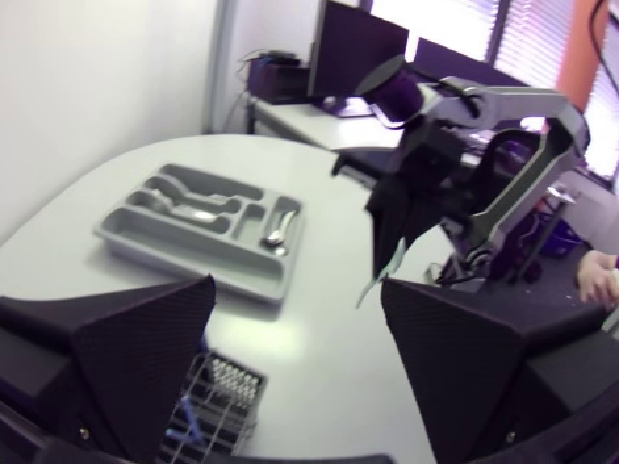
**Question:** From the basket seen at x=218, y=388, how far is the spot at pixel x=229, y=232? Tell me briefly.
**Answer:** ~12.5 inches

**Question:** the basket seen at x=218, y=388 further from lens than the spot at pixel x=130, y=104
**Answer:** No.

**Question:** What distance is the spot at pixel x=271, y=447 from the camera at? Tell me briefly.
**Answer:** About 11.5 inches from the camera.

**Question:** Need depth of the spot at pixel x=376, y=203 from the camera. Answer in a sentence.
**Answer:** I'd estimate 10.9 inches.

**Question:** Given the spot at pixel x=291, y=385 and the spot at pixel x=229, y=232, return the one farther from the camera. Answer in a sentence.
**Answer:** That's the spot at pixel x=229, y=232.

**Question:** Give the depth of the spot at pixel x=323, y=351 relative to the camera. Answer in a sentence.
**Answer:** It's about 16.6 inches away.

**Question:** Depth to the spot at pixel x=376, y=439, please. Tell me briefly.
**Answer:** Somewhere near 12.6 inches.

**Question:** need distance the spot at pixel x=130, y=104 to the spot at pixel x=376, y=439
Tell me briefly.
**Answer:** Looks like 41.0 inches.

